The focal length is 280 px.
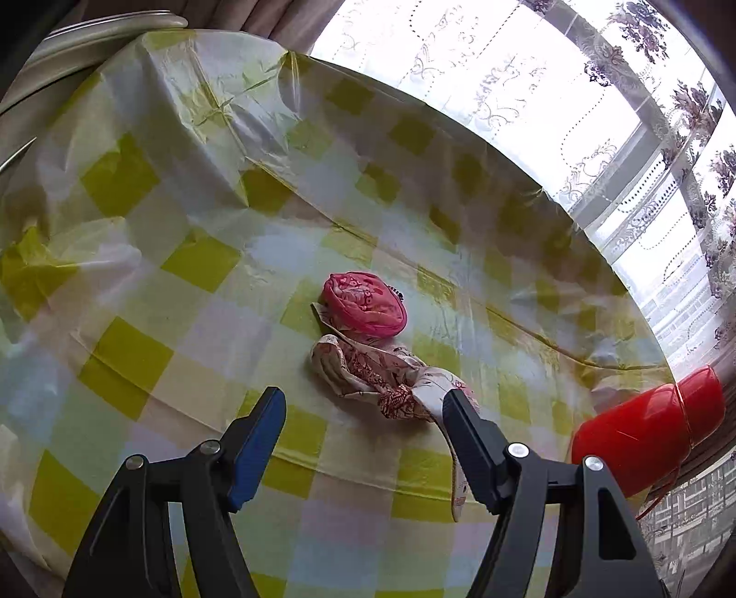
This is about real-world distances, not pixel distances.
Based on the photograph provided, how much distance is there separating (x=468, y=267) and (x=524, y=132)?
1.089 feet

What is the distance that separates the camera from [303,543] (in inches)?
4.81

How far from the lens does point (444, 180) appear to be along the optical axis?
0.38 metres

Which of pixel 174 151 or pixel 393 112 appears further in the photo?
pixel 393 112

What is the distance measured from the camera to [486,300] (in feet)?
1.20

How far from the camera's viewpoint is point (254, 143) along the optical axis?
251 mm

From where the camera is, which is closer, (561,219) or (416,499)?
(416,499)

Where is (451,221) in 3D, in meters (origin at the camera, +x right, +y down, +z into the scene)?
(0.134, -0.144, 0.394)

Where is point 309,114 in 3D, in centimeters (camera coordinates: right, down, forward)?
(-7.2, -27.7, 31.2)

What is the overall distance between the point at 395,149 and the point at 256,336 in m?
0.32

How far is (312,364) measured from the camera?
7.61 inches

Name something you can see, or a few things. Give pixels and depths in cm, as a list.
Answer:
- patterned cloth (368, 373): 19.0 cm

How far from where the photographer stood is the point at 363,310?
219mm

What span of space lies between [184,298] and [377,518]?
203mm

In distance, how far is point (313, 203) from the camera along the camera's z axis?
29.7 centimetres

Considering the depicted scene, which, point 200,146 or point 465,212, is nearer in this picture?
point 200,146

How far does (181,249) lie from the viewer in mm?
200

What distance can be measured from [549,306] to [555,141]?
0.34 metres
